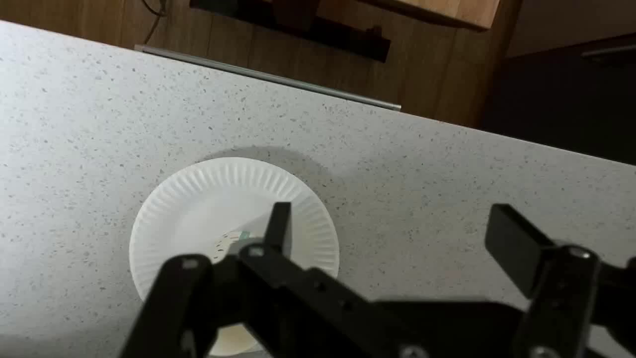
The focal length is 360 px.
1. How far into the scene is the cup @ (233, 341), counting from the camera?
approximately 0.432m
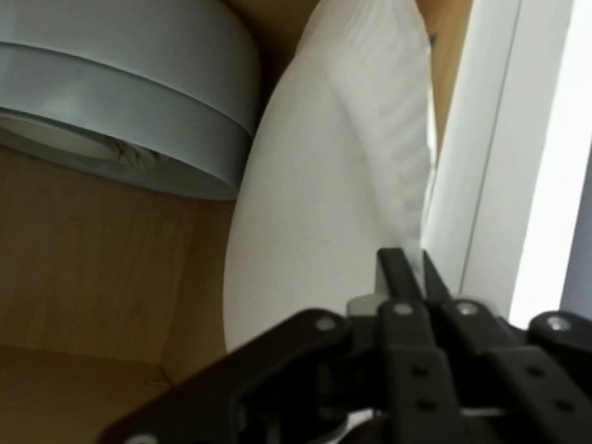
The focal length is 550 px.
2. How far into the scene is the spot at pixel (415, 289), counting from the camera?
approximately 0.137m
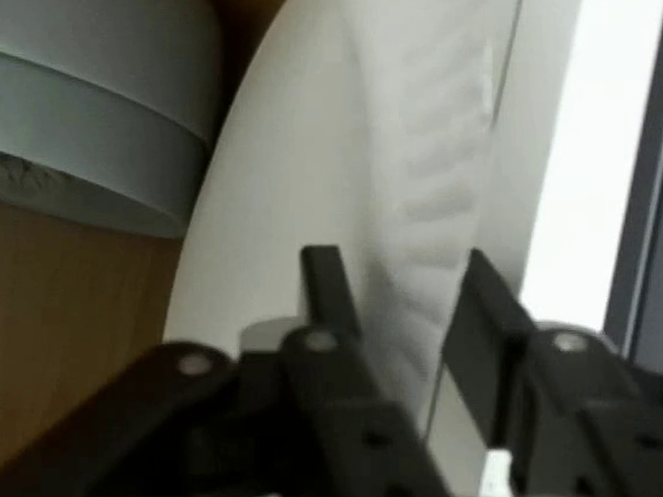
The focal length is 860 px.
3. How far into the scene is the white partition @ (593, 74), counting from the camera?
approximately 0.170m
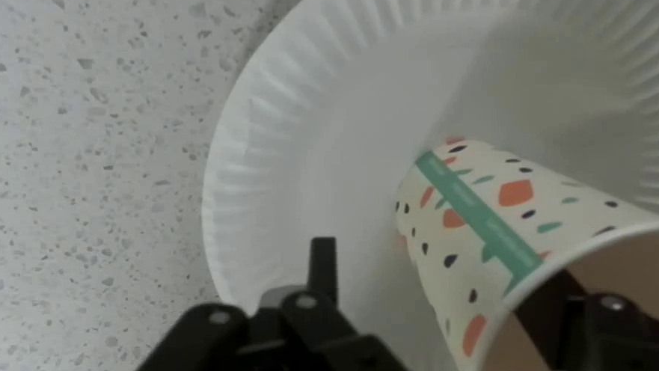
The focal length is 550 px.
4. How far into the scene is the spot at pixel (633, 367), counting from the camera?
approximately 0.093m
